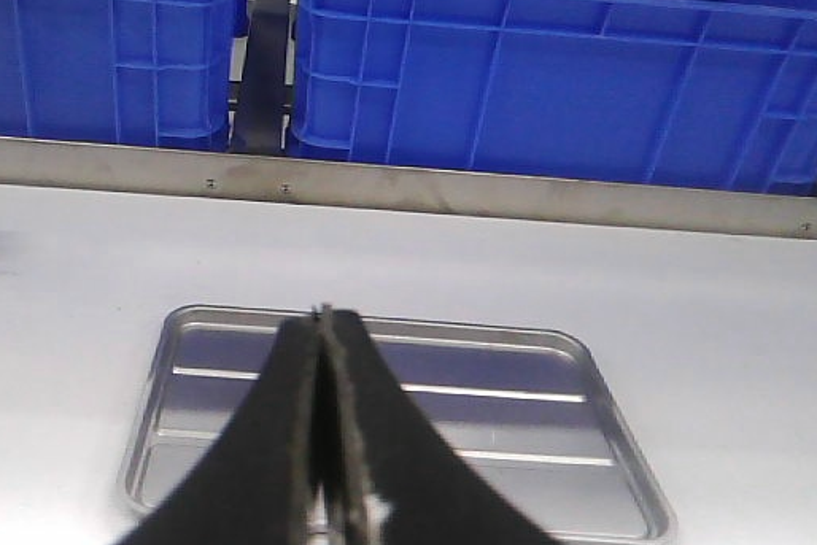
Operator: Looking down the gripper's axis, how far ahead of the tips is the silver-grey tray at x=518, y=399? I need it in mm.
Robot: 241mm
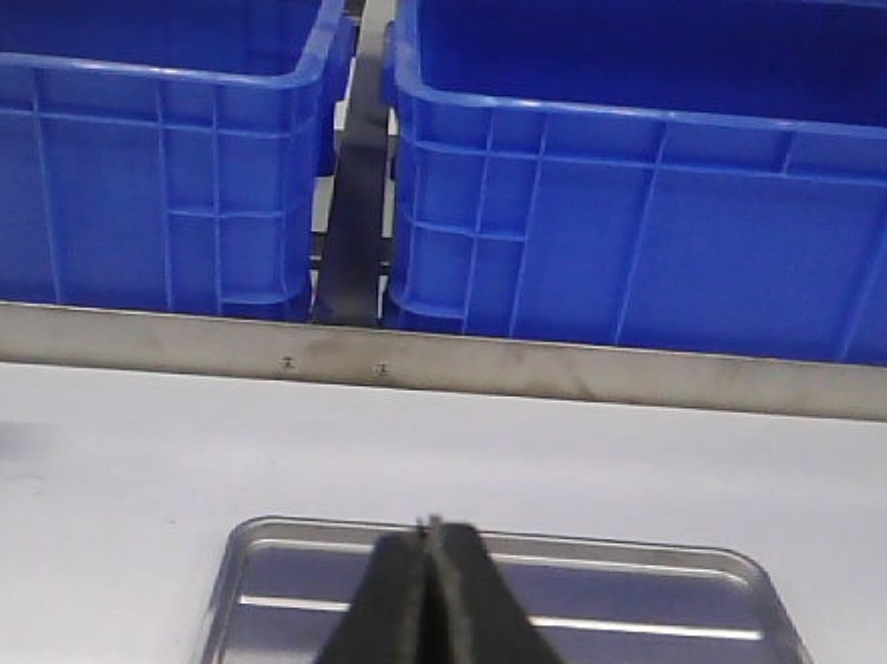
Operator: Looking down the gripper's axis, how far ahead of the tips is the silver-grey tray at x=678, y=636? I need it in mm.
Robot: 240mm
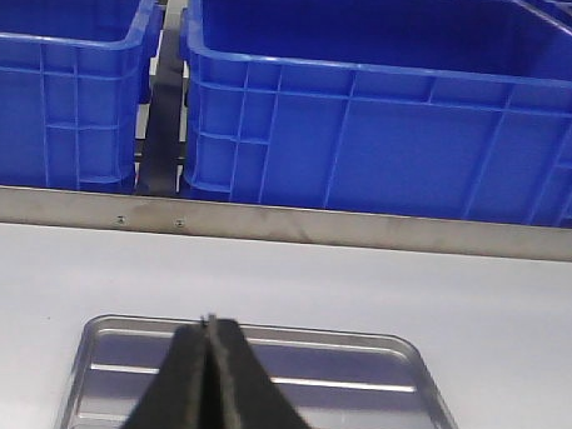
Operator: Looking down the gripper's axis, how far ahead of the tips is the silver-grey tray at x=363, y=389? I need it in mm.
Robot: 241mm
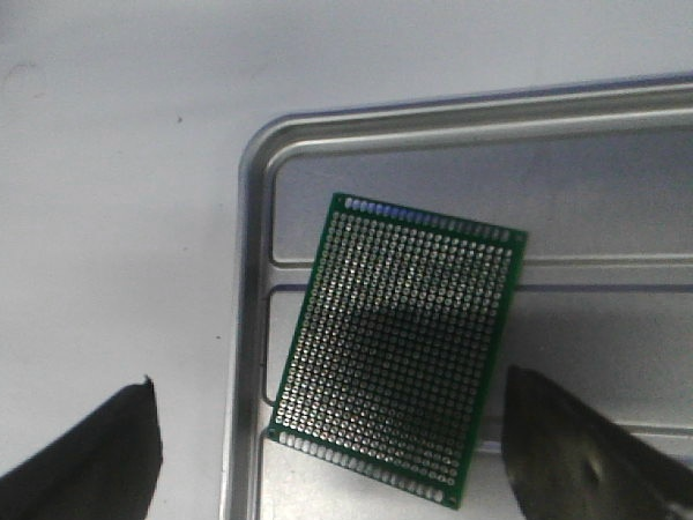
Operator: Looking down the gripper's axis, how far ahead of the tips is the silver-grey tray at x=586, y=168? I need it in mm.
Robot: 67mm
